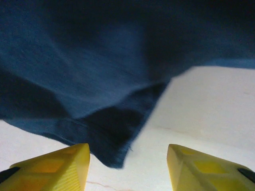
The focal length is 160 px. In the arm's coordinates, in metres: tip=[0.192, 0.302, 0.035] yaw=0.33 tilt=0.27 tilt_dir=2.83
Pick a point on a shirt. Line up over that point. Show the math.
Shirt: at (115, 147)
Going straight down, the gripper lands at: (134, 135)
Gap right in the picture ≈ -0.013 m
Gap up in the picture ≈ -0.011 m
Picture right, in the arm's axes = (cos(yaw), sin(yaw)) = (cos(0.33), sin(0.33)) = (0.946, 0.324)
Picture up, in the arm's axes = (-sin(yaw), cos(yaw)) = (-0.324, 0.946)
Move = gap right · picture right + gap up · picture up = -0.013 · (0.946, 0.324) + (-0.011) · (-0.324, 0.946) = (-0.009, -0.015) m
Target = tip + move = (0.192, 0.302) + (-0.009, -0.015) = (0.183, 0.287) m
Length of the move = √((-0.009)² + (-0.015)²) = 0.017 m
Lined up already (within 0.02 m)? 0.017 < 0.02, so yes
